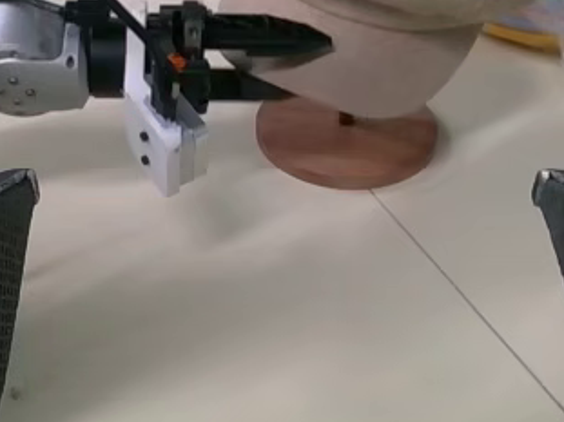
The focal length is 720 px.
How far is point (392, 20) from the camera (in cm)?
41.3
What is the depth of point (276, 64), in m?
0.435
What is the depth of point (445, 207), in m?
0.499
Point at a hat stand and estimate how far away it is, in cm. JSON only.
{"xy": [345, 143], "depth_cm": 54.6}
